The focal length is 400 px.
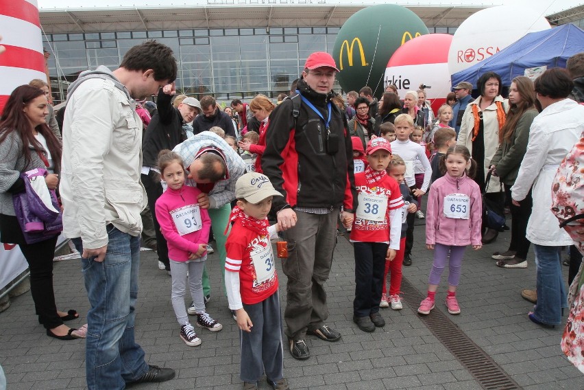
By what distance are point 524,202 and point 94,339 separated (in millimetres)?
4064

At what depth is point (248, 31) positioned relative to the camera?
20859mm

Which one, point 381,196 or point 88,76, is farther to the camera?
point 381,196

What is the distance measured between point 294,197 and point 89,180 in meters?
1.31

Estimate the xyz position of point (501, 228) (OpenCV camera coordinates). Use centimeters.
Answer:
(286, 45, 549)

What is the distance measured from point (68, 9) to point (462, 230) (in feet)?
67.5

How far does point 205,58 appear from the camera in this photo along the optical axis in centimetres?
2083

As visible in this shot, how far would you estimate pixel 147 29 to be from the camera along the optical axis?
803 inches

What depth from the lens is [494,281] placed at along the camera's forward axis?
422 centimetres

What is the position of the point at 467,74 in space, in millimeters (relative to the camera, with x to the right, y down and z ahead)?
(3496, -2392, 7980)

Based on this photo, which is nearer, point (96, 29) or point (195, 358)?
point (195, 358)

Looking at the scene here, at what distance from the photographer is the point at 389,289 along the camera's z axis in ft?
13.0

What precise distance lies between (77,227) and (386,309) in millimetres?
2712

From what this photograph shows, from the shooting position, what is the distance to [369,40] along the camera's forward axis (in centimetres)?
1281

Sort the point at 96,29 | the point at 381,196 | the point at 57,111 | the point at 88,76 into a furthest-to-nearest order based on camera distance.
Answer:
the point at 96,29
the point at 57,111
the point at 381,196
the point at 88,76

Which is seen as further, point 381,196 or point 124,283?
point 381,196

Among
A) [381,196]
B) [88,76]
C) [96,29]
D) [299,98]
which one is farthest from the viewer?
[96,29]

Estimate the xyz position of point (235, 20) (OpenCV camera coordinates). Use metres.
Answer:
(-2.87, -8.83, 20.39)

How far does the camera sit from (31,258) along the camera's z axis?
3211 millimetres

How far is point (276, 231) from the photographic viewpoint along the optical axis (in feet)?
8.39

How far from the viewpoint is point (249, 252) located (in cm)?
239

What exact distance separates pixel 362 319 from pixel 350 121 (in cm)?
361

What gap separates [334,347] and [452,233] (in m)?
1.44
